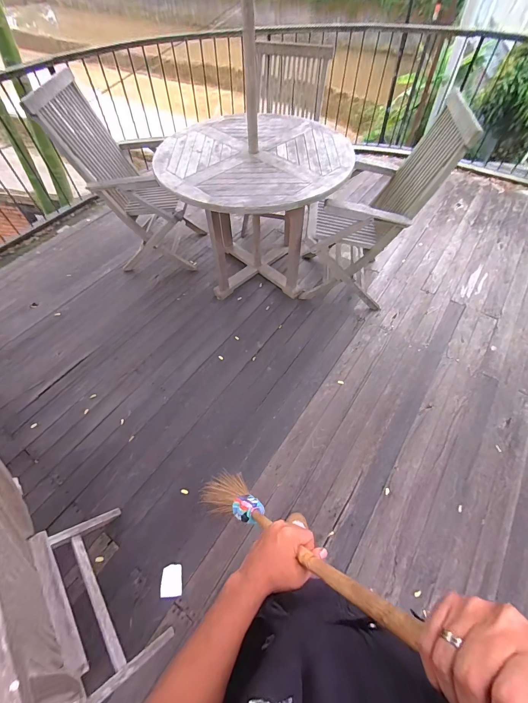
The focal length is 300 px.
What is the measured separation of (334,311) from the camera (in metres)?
1.955

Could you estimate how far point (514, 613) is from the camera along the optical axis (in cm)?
21.6

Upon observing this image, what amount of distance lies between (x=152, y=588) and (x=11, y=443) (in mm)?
984

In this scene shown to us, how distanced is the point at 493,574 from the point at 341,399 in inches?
35.67

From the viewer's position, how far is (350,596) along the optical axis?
33.3 centimetres

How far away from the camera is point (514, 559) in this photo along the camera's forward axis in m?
1.248

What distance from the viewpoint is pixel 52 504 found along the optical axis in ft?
4.257

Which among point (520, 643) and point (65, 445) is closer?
point (520, 643)

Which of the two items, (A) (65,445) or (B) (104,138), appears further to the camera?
(B) (104,138)

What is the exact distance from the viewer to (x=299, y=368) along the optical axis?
1.729 m

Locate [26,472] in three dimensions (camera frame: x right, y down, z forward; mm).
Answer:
(-1072, 549, 1374)

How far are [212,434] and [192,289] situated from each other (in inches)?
40.22

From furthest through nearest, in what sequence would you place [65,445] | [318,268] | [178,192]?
[318,268] → [65,445] → [178,192]

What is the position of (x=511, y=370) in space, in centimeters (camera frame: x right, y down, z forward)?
(141.6, 11.0, 174.0)

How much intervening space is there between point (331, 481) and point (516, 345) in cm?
143.1

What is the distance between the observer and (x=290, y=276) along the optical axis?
1.938m

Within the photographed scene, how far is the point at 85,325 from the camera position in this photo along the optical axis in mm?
2018

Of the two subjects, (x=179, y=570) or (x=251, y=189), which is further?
(x=251, y=189)

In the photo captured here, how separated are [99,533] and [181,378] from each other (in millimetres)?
781

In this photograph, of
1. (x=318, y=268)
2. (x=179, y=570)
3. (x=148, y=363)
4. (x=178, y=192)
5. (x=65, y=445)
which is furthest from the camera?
(x=318, y=268)

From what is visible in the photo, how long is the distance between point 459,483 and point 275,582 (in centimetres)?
133.8

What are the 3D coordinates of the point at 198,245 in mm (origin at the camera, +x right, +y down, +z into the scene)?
(-541, -877, 2508)

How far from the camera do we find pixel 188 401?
1.629m
